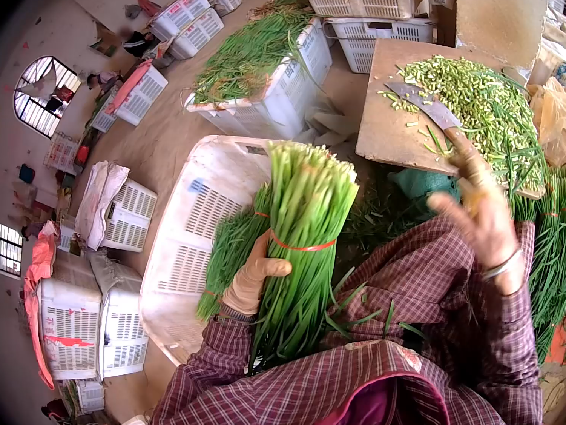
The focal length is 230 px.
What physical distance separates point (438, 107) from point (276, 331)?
1.710ft

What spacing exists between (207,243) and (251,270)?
1.986ft

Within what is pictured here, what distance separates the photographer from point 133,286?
97.3cm

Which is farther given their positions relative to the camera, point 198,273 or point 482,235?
point 198,273

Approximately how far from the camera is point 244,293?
1.061 ft

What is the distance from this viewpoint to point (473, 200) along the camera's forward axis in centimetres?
18.3

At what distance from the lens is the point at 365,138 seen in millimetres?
426

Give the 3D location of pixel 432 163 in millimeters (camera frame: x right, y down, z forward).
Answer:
(272, -92, 355)

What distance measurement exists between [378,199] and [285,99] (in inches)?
19.76

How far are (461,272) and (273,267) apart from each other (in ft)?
0.97

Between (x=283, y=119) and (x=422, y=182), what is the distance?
0.54 meters

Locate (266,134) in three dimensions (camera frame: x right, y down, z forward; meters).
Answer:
(-0.072, -0.320, 0.922)

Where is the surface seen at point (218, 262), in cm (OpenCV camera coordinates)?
(-25.1, 19.0, 86.0)

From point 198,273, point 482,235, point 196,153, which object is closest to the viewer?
point 482,235

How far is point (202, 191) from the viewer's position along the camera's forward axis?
79.5 centimetres

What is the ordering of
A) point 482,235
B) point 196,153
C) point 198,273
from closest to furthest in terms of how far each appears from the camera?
1. point 482,235
2. point 196,153
3. point 198,273

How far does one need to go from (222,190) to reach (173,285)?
1.335ft

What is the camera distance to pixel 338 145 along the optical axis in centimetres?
83.9

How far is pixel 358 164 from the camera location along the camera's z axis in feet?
2.71

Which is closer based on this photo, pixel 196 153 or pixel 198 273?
pixel 196 153

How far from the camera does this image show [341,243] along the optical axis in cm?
77.1

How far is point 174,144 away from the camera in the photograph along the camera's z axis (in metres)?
1.51

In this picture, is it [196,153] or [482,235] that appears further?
[196,153]
